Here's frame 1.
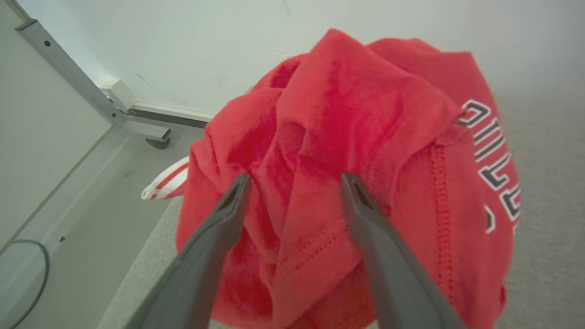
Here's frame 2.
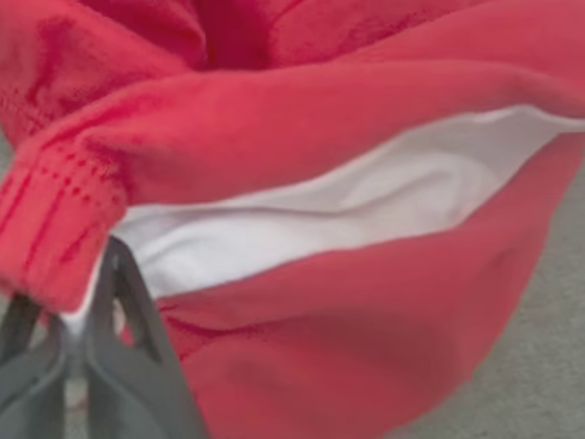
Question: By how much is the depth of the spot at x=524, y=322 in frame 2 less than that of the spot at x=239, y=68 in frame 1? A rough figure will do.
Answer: 26 cm.

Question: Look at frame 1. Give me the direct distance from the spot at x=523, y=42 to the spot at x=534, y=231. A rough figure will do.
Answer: 32 cm.

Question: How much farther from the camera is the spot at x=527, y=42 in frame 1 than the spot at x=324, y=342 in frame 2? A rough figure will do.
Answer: 16 cm.

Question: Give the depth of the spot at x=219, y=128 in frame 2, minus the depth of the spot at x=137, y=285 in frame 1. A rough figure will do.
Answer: -6 cm.

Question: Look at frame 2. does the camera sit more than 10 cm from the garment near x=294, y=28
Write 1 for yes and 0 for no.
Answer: 1

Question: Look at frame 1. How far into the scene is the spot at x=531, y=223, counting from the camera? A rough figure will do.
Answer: 16 cm.

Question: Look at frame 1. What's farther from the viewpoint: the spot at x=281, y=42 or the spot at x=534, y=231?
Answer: The spot at x=281, y=42.

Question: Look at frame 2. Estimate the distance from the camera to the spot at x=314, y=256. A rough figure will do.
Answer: 13 cm.

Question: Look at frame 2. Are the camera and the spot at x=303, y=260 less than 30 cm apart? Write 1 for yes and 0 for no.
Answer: 1

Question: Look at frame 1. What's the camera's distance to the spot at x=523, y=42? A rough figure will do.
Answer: 30 cm.

